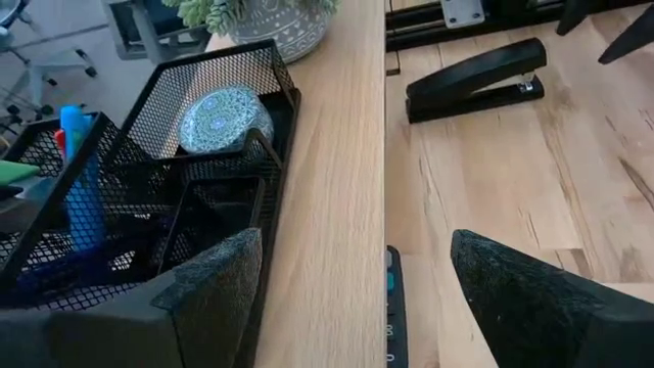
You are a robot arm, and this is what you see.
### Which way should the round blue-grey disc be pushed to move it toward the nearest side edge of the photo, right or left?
left

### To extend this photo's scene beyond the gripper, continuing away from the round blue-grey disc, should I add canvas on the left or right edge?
right

